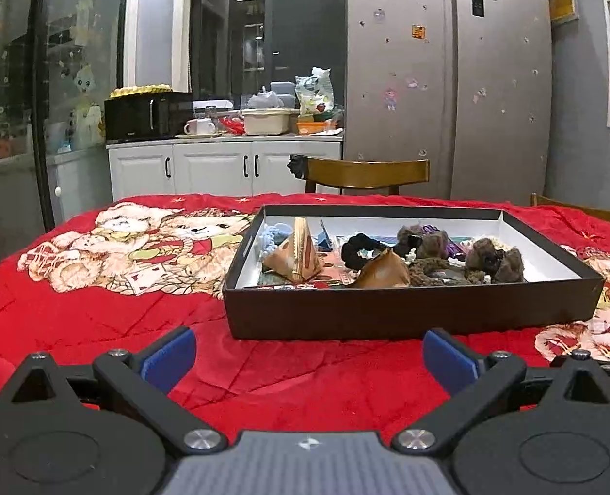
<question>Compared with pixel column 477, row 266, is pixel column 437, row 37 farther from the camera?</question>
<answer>yes</answer>
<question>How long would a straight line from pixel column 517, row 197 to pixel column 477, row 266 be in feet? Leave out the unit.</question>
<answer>4.5</answer>
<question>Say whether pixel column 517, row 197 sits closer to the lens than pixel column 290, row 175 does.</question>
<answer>yes</answer>
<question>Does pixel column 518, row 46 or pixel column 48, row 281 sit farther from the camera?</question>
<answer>pixel column 518, row 46</answer>
